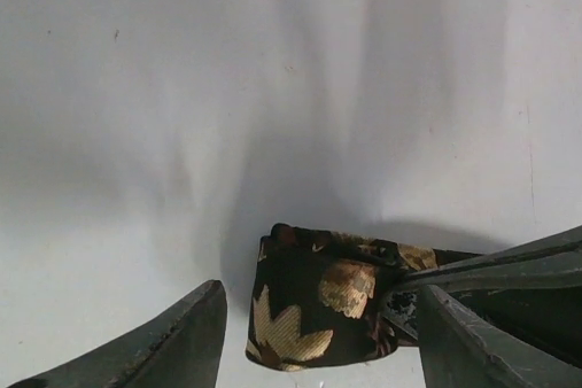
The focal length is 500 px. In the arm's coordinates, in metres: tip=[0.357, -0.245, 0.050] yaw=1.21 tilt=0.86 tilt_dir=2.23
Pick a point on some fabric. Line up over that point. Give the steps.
Fabric: pixel (330, 273)
Going straight down, the gripper lands at: (301, 286)
Error right in the picture ≈ 0.008 m
Error up in the picture ≈ 0.003 m
Picture right, in the arm's axes = (cos(yaw), sin(yaw)) = (cos(1.21), sin(1.21)) = (0.353, 0.936)
Picture up, in the arm's axes = (-sin(yaw), cos(yaw)) = (-0.936, 0.353)
Move = error right × picture right + error up × picture up = 0.008 × (0.353, 0.936) + 0.003 × (-0.936, 0.353) = (0.000, 0.009) m
New position = tip + move = (0.357, -0.245) + (0.000, 0.009) = (0.357, -0.236) m
Length of the move = √(0.000² + 0.009²) = 0.009 m
Lined up before moving (within 0.02 m)? 0.009 < 0.02, so yes
